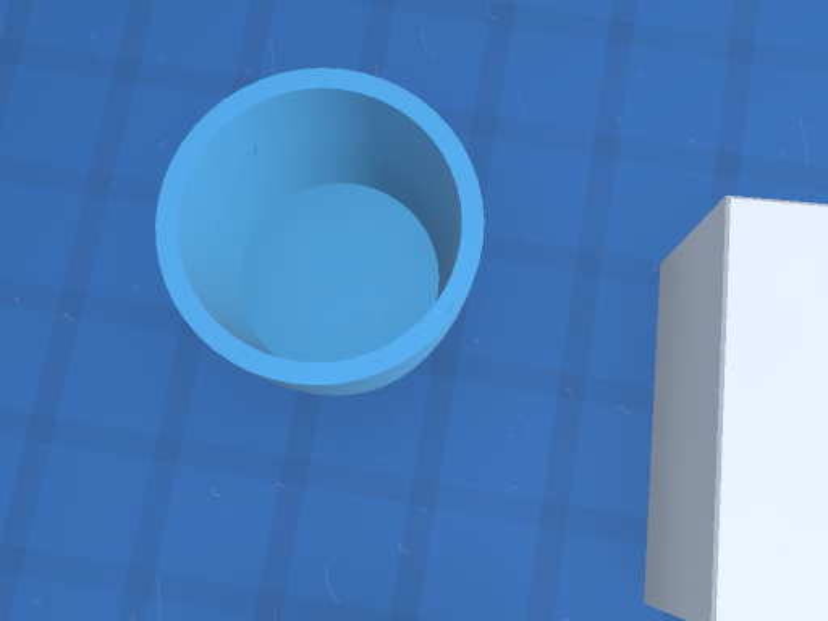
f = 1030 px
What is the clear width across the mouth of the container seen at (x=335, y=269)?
~62 mm
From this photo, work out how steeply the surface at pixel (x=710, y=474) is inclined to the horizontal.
~88°
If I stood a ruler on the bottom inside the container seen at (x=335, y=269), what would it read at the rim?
~55 mm
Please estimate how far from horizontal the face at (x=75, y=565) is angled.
~0°
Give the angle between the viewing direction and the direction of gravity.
~11°
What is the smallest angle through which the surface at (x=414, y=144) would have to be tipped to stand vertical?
~3°
